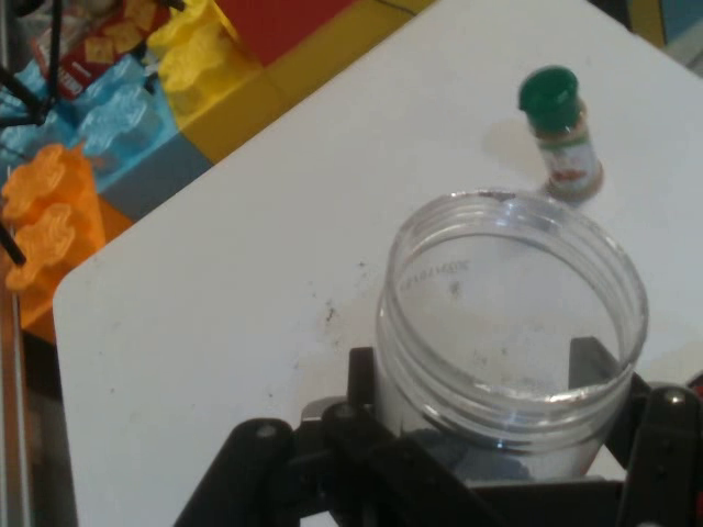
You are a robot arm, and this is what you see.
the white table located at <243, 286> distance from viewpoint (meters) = 0.59
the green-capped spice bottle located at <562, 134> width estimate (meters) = 0.03
